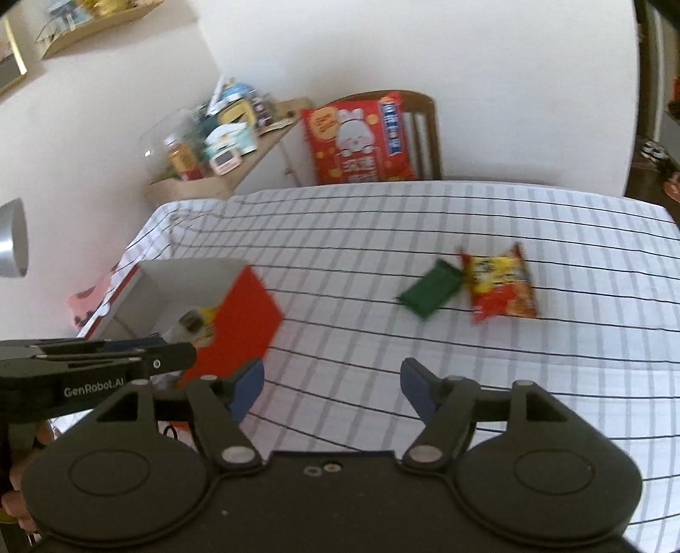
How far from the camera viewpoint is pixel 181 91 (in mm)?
873

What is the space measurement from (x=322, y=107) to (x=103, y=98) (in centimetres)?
73.4

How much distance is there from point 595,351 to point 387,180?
90.7 centimetres

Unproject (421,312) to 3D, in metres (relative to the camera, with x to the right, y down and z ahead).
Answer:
(0.104, 0.026, 0.364)

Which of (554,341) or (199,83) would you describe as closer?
(554,341)

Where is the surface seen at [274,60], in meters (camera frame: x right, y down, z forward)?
(-0.220, -0.860, 0.943)

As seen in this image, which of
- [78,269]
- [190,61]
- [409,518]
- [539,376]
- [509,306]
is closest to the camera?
[409,518]

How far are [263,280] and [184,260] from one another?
0.433 feet

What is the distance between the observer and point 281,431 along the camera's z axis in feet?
1.064

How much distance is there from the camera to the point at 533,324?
30.9 cm

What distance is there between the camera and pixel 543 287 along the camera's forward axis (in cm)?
33.3

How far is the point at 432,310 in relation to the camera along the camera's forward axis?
14.15 inches

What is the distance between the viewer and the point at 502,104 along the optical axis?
0.822 meters

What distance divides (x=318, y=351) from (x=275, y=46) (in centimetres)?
111.7

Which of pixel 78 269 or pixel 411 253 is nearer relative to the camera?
pixel 411 253

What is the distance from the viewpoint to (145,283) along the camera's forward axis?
1.614 ft

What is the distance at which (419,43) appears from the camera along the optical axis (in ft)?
2.502

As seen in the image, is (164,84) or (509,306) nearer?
(509,306)

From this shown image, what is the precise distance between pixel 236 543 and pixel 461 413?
0.199 ft

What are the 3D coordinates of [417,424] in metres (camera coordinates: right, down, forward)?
(0.083, 0.133, 0.286)

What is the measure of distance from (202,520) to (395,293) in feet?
1.246

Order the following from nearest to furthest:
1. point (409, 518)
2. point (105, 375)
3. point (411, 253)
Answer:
point (409, 518)
point (105, 375)
point (411, 253)

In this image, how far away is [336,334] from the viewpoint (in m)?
0.390
